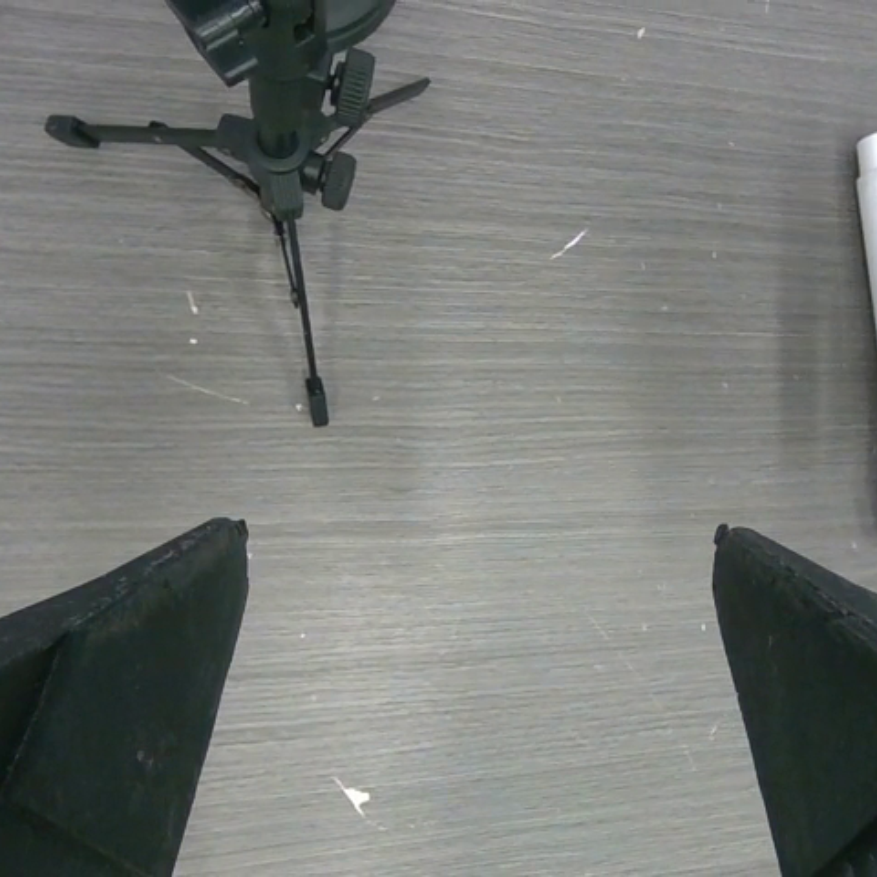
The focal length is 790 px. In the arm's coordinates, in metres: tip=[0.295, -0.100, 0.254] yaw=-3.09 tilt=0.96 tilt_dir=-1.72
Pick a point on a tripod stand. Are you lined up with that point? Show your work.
Tripod stand: pixel (285, 156)
Where the gripper would land if lowered straight down: (352, 510)
Gap right in the image ~ -0.034 m
Gap up in the image ~ 0.129 m
Image right, in the arm's axes = (cos(yaw), sin(yaw)) = (cos(-3.09), sin(-3.09)) = (-0.999, -0.052)
Image up, in the arm's axes = (-sin(yaw), cos(yaw)) = (0.052, -0.999)
Move = gap right * image right + gap up * image up = -0.034 * (-0.999, -0.052) + 0.129 * (0.052, -0.999) = (0.041, -0.127) m
Goal = tip + move = (0.295, -0.100) + (0.041, -0.127) = (0.336, -0.227) m
Distance to move = sqrt(0.041**2 + (-0.127)**2) = 0.133 m
Lined up (within 0.02 m)? 0.133 >= 0.02, so no
